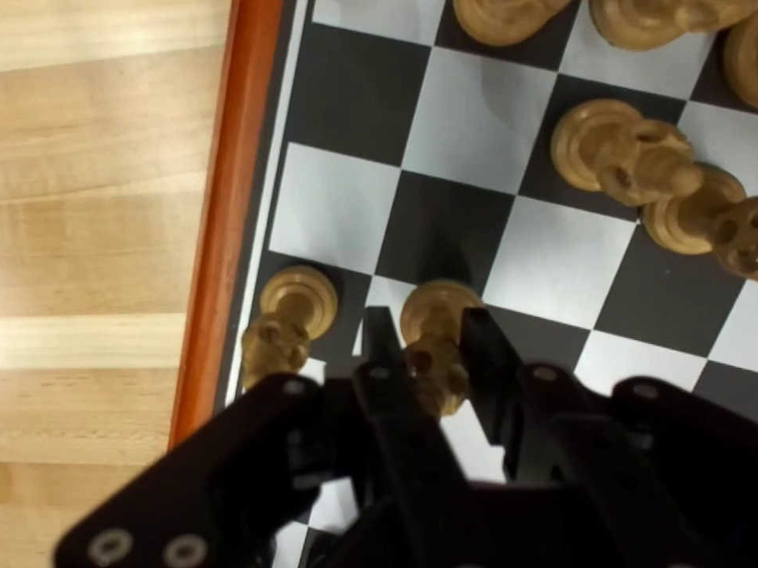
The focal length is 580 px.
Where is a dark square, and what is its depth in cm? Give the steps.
Location: (358, 76)
Edges: (294, 80), (416, 107)
Size in pixels = √((416 − 294)² + (107 − 80)²) = 125 px
True size ≈ 4.2 cm
Distance from the camera = focal length × true size / size in pixels = 580 × 4.2 / 125 = 19.5 cm
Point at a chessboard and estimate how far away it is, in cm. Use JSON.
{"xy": [410, 194], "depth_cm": 20.4}
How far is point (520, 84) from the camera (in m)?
0.187
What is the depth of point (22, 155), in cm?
24.7
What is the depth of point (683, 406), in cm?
11.3
